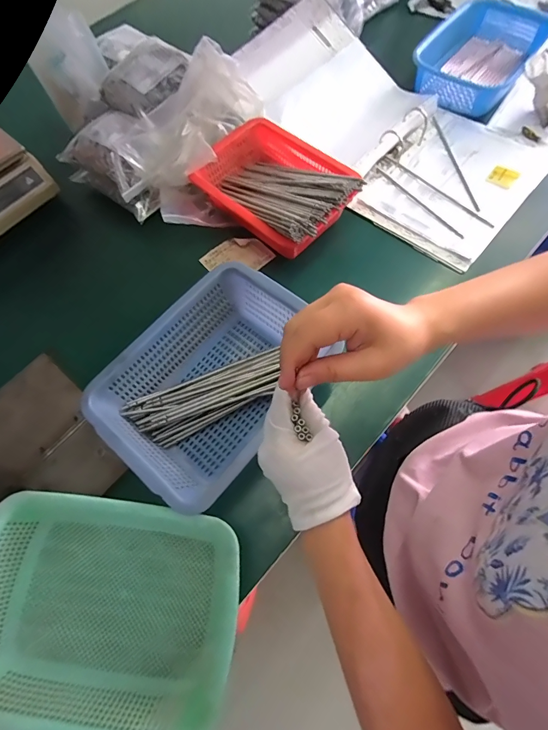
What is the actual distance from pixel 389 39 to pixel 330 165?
1.800ft

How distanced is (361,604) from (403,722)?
6.7cm

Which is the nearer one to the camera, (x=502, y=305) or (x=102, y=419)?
(x=502, y=305)

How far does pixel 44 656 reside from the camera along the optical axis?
43.7 cm

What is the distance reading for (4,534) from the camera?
1.418 feet

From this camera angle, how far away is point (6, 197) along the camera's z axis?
652mm

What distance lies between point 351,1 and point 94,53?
1.774ft

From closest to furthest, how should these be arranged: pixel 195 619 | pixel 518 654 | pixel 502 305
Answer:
pixel 518 654, pixel 502 305, pixel 195 619

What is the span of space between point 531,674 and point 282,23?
1.016 metres

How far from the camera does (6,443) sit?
0.511m

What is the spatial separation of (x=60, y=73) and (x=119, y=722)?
0.958 metres

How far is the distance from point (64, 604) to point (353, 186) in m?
0.706

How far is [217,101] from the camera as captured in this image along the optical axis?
26.17 inches

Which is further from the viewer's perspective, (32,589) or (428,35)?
(428,35)

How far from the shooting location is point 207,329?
598 millimetres

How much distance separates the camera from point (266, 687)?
1132 millimetres

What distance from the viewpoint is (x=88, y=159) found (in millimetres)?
641

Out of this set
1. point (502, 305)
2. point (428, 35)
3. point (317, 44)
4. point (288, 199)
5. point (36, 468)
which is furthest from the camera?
point (428, 35)

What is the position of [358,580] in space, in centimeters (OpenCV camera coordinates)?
(6.4, 16.3, 28.0)

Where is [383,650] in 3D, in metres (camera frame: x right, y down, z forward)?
(0.077, 0.202, 0.260)

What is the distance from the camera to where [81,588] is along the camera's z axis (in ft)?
1.552

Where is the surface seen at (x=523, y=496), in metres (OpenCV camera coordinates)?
(0.160, 0.084, 0.236)

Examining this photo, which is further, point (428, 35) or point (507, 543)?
point (428, 35)
